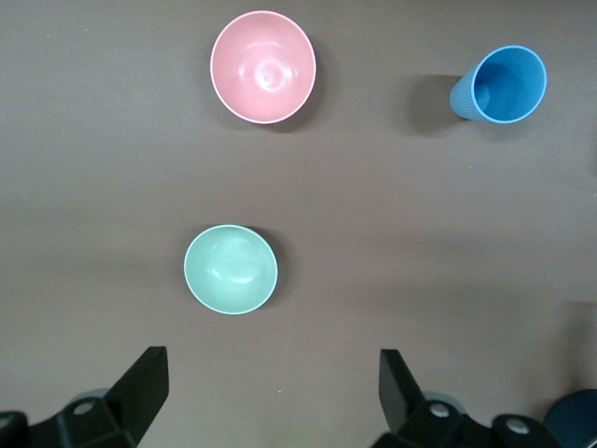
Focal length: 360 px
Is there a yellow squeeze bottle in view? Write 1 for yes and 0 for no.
0

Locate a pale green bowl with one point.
(229,270)

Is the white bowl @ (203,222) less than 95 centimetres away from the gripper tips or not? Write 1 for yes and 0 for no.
I don't see a white bowl.

